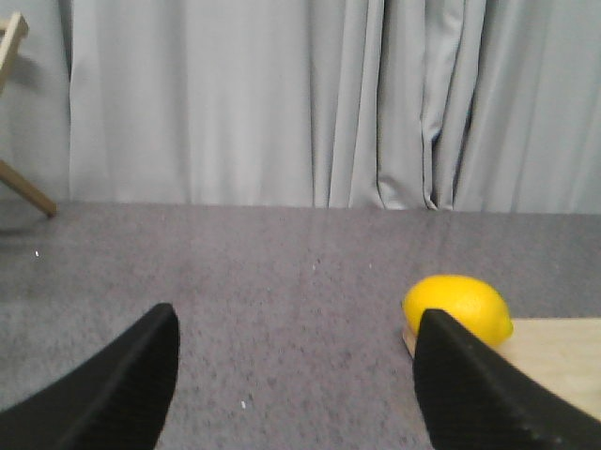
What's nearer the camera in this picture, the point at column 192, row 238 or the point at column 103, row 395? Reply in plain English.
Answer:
The point at column 103, row 395 sits closer.
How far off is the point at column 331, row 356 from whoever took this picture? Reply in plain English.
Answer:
Around 42.2 cm.
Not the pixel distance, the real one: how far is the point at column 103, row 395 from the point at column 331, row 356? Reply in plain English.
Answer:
36.8 cm or so.
